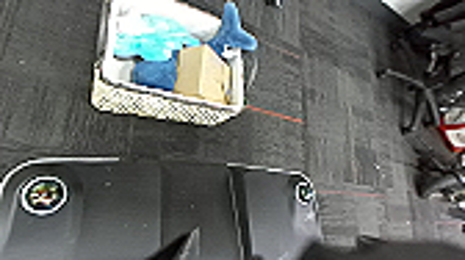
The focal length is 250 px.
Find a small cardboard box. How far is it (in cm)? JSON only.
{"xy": [203, 73], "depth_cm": 63.3}
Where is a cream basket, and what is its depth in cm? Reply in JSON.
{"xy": [161, 106], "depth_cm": 66.1}
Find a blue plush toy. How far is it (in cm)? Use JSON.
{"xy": [231, 31], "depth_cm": 72.8}
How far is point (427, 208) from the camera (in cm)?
160.6
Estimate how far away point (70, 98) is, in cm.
64.6
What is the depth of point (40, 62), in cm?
62.3
